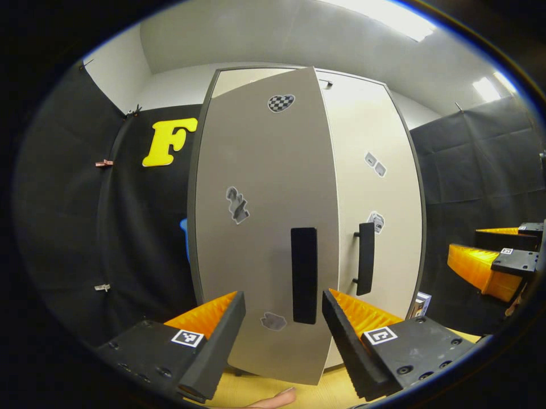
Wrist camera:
Q1. Which is at a greater distance from the camera, the spot at pixel (157, 99) or the pale cabinet doors seen at (265, 227)?
A1. In terms of distance to the camera, between the spot at pixel (157, 99) and the pale cabinet doors seen at (265, 227) the larger belongs to the spot at pixel (157, 99).

Q2. How far away does the spot at pixel (288, 120) sit from the point where this was shot? Report lengths in centimetres.
A2. Measured from the camera, the spot at pixel (288, 120) is 23.6 cm away.

Q3. I want to know how far the spot at pixel (401, 89) is from the camera. Report lengths in centimetres.
A3. The spot at pixel (401, 89) appears at a camera distance of 116.6 cm.

Q4. Is the spot at pixel (288, 240) further away from the camera than the spot at pixel (240, 205)?
A4. no

Q5. Quick one: depth of the spot at pixel (240, 151)? Report lengths in centimetres.
A5. The distance from the camera to the spot at pixel (240, 151) comes out to 27.7 cm.

